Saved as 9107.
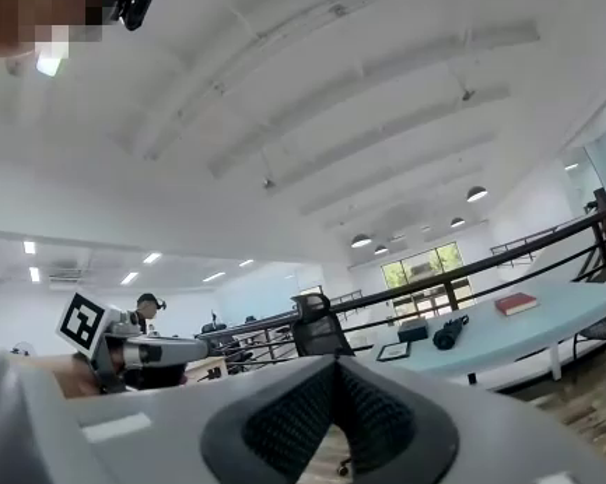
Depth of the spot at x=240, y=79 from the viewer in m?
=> 2.01
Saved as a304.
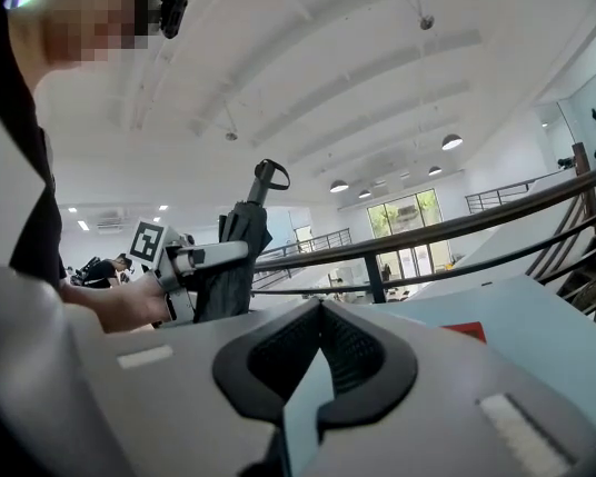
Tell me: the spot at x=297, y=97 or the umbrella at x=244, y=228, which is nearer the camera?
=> umbrella at x=244, y=228
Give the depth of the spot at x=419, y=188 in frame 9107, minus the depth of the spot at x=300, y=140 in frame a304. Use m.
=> 1.61
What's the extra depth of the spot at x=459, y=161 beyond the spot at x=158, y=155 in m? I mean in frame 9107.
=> 1.82
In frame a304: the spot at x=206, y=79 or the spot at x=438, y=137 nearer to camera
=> spot at x=206, y=79
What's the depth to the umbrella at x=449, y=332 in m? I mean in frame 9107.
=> 0.69
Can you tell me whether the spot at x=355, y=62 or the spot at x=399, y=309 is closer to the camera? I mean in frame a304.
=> spot at x=399, y=309
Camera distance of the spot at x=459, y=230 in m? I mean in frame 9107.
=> 6.38
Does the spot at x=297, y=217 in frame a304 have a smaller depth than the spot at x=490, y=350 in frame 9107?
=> no
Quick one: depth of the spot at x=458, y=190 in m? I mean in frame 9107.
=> 5.64
